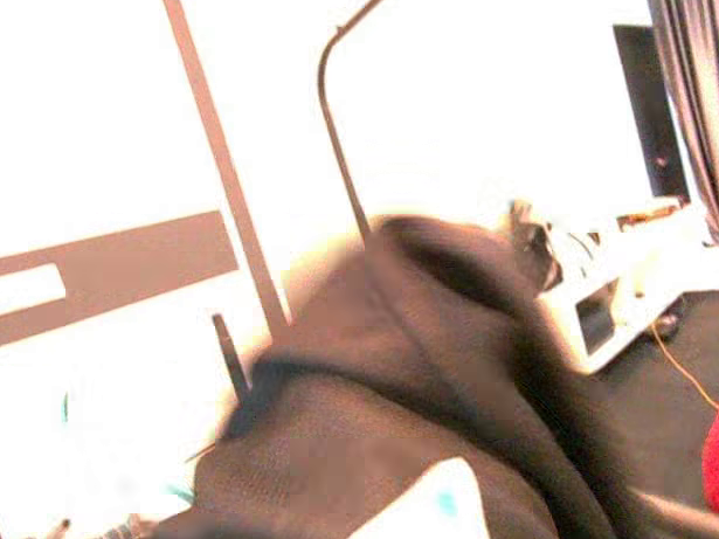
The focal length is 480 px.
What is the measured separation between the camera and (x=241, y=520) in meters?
0.131

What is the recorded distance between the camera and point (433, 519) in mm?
117

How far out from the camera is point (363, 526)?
11.9 cm

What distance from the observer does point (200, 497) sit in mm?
147

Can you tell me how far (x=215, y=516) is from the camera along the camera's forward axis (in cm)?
13.7
